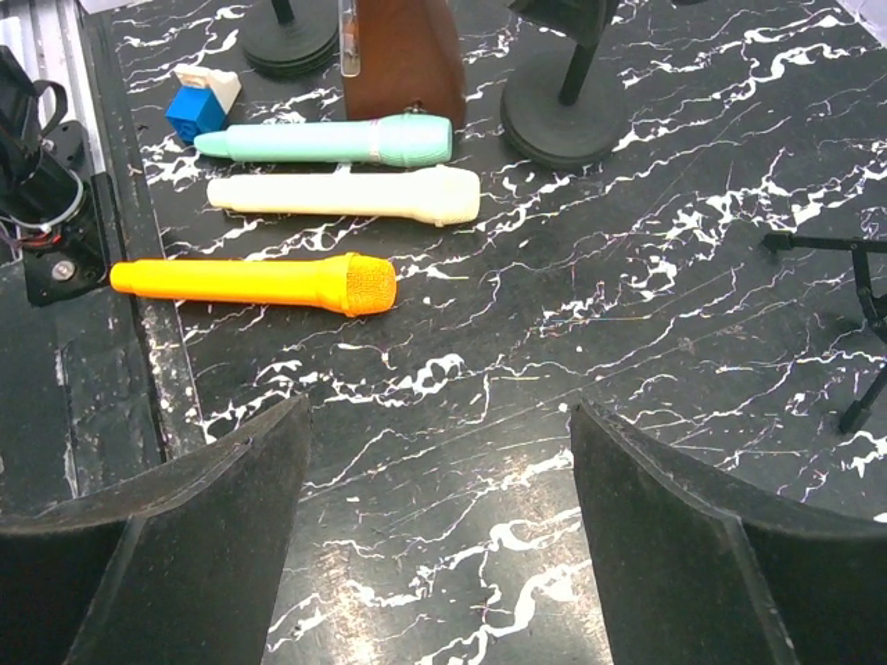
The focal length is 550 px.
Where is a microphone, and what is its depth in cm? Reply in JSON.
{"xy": [352, 284], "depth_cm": 40.1}
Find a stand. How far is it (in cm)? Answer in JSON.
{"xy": [851, 426], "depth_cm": 37.7}
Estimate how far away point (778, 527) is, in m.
0.061
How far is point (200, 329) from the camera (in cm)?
44.5
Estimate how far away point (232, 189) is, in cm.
46.7
